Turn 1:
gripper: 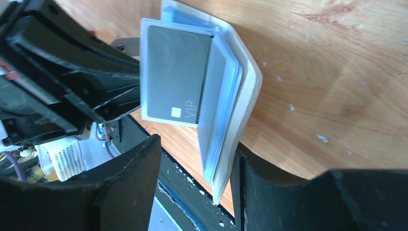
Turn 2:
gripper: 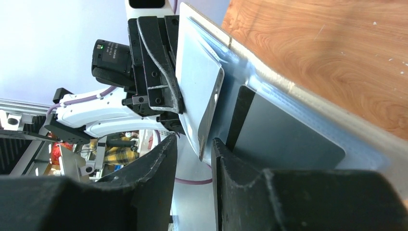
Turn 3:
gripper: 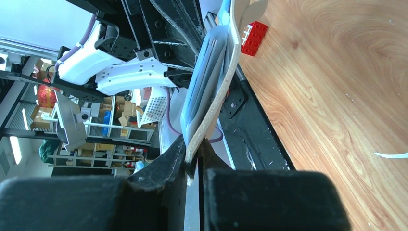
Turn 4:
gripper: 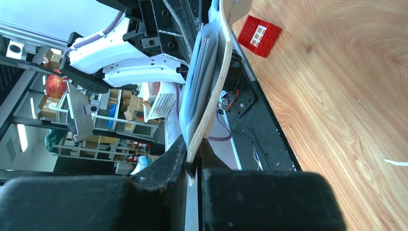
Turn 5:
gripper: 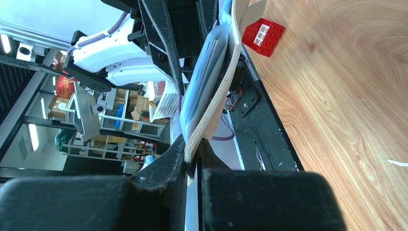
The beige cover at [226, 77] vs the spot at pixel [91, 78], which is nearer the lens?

beige cover at [226, 77]

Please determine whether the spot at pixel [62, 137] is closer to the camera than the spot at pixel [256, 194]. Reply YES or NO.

NO

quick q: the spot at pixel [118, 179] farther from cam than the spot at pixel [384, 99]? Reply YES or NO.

NO

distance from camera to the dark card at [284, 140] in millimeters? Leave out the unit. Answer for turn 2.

96

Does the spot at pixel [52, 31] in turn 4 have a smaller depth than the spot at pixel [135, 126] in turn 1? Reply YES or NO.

NO

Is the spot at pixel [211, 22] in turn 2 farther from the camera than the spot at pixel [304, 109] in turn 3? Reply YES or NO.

NO

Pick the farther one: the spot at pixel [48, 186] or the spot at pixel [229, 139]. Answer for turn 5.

spot at pixel [229, 139]

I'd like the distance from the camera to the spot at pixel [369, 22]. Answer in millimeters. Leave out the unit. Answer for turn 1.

96

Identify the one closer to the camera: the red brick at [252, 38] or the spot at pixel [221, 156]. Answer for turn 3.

red brick at [252, 38]

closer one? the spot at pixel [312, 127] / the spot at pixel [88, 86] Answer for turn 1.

spot at pixel [312, 127]

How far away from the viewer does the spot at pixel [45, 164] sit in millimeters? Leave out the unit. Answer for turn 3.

4289

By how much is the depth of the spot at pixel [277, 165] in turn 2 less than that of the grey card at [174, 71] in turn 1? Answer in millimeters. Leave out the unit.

63

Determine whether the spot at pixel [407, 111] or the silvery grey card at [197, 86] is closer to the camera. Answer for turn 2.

silvery grey card at [197, 86]

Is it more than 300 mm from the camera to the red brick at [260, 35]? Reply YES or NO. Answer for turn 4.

YES

